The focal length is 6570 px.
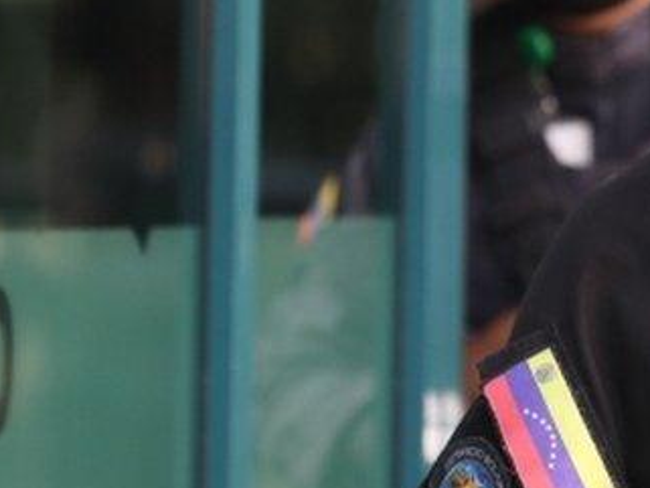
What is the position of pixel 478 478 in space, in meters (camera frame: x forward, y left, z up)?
(5.28, -0.12, -0.19)

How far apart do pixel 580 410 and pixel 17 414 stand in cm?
307

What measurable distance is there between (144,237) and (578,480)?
345 centimetres

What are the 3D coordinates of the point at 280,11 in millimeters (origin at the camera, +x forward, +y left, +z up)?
(8917, 60, 316)

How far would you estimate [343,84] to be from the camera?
30.1 feet

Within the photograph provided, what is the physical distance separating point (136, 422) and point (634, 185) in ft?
10.5

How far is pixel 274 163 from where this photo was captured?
29.3 feet

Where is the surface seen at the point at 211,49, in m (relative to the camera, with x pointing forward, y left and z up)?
(8.67, 0.15, 0.26)

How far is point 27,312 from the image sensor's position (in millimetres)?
8230

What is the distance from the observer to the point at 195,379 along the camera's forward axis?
8664 millimetres

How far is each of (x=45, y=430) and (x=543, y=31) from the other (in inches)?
42.0

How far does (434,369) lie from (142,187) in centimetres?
64

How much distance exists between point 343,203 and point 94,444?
0.72 meters

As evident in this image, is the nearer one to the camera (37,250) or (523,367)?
(523,367)

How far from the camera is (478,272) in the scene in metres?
9.11

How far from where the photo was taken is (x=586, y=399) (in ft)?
17.0

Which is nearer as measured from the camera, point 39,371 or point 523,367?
point 523,367

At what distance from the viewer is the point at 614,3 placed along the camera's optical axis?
28.9 feet

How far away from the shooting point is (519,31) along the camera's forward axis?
9.03 metres

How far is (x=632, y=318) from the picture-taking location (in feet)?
17.1

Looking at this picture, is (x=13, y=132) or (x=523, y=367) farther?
(x=13, y=132)
